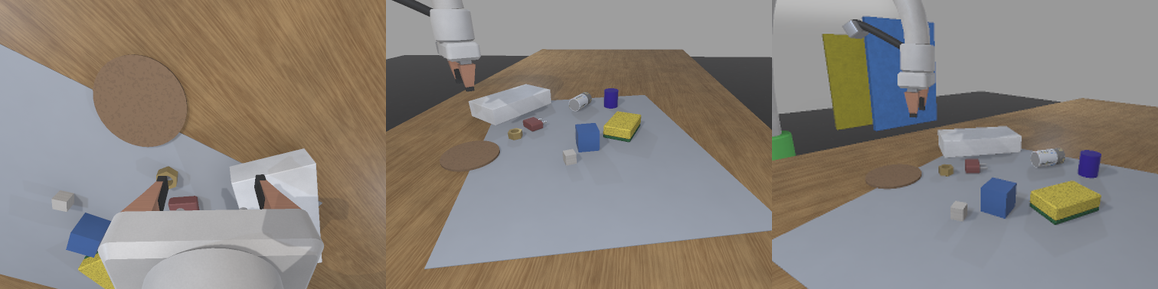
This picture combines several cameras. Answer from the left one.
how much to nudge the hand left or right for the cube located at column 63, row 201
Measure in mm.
Left 197 mm

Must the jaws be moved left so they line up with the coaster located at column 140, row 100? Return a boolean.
True

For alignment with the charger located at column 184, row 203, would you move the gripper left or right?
Left

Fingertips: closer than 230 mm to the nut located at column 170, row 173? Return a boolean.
True

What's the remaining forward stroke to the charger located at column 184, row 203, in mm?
84 mm

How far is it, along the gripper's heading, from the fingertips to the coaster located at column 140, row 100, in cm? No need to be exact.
10 cm

